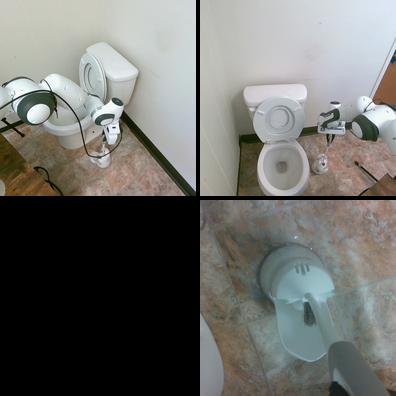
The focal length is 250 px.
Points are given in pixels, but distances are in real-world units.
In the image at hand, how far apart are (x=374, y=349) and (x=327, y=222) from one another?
30.0 cm

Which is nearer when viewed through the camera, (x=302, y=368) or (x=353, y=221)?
(x=353, y=221)

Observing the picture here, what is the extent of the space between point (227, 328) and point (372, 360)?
33.3cm

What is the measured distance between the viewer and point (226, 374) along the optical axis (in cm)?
56.1

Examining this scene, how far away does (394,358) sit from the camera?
22.61 inches

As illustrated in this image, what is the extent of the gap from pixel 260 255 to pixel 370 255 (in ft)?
0.737

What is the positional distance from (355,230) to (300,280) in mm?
224

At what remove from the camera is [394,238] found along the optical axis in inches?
20.09

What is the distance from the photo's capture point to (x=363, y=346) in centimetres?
56.3

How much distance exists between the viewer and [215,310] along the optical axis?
0.522 m

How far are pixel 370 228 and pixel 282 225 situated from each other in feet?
0.575

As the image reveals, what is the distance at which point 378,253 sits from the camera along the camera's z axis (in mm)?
515

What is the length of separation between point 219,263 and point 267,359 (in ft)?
0.762

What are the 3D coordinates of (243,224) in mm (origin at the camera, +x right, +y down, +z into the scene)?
(-107, -144, 484)

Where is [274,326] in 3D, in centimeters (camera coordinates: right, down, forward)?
(-5.0, 6.3, 54.1)

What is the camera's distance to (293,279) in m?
0.340

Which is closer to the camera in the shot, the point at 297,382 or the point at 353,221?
the point at 353,221

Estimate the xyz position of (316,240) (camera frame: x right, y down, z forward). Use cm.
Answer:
(3.7, -11.5, 50.0)

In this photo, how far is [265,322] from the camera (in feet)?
1.761

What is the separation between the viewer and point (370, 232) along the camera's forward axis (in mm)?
503

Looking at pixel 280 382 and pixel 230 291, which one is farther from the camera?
pixel 280 382
